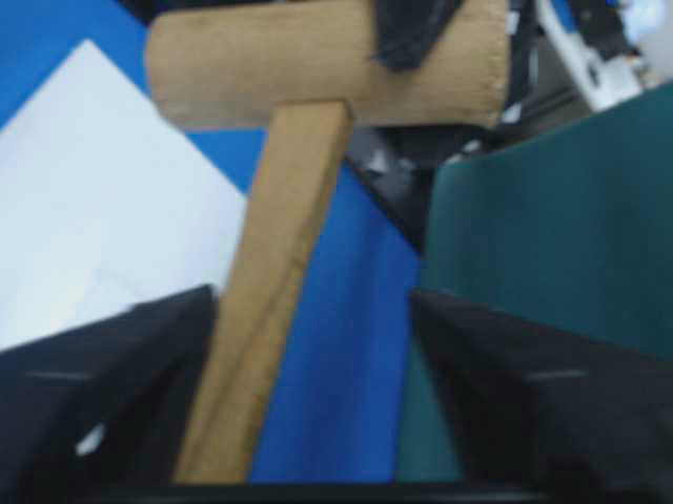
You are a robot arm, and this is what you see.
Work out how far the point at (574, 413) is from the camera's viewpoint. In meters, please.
The point at (574, 413) sits about 0.079 m away.
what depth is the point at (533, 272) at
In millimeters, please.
It's roughly 522 mm from the lens.
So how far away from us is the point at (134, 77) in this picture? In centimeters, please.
Roughly 44.2 cm from the viewpoint.
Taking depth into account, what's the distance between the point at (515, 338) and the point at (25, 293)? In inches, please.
~11.0 in
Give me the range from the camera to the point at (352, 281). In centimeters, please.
I'd estimate 55.8 cm.
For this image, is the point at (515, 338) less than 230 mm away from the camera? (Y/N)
Y
